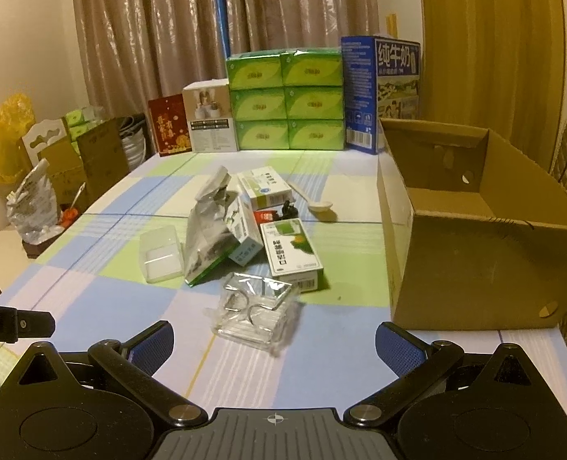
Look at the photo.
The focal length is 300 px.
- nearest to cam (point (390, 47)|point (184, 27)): Point (390, 47)
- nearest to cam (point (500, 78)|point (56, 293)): Point (56, 293)
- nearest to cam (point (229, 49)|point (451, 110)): Point (451, 110)
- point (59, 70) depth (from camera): 144.6 cm
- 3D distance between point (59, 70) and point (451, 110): 219.0 cm
